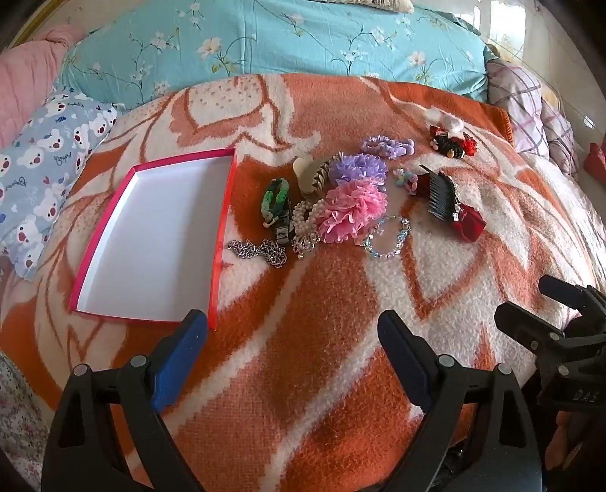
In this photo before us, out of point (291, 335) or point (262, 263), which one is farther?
point (262, 263)

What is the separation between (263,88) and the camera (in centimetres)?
46.6

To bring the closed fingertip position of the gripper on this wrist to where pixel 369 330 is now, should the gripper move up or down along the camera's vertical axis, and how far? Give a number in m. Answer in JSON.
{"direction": "down", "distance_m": 0.038}

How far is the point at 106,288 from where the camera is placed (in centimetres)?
23.6

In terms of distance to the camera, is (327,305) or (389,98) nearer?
(327,305)

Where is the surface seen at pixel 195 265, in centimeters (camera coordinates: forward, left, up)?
(25.6, 11.2, -2.1)

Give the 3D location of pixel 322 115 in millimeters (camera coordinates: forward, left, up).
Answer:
(442, -67, 284)

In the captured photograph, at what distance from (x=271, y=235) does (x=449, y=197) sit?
0.239m

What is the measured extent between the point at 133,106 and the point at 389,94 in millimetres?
724

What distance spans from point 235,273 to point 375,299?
0.154 metres

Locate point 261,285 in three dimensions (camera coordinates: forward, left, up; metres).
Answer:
(0.257, 0.033, -0.042)

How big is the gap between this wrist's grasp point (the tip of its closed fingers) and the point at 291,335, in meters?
0.096

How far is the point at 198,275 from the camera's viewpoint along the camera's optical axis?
24.9cm

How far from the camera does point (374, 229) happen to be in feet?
0.839

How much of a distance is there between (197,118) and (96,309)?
1.479 feet

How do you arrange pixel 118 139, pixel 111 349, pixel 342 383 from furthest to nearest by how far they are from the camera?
pixel 118 139 → pixel 111 349 → pixel 342 383

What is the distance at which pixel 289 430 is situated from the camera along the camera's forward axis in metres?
0.156

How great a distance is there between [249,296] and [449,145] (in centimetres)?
43.0

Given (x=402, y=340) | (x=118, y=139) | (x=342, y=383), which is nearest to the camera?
(x=402, y=340)

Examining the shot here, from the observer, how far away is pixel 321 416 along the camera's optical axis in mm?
158

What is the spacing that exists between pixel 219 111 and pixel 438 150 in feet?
1.568

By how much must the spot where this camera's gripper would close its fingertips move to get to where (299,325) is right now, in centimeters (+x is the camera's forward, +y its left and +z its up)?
(8.5, -0.8, -4.0)

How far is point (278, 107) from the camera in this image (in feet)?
1.544

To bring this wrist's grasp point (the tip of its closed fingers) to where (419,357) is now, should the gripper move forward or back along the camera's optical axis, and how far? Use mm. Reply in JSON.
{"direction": "back", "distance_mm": 60}

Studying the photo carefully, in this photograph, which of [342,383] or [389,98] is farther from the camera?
[389,98]

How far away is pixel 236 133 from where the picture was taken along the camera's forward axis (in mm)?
425

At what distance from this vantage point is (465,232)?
228mm
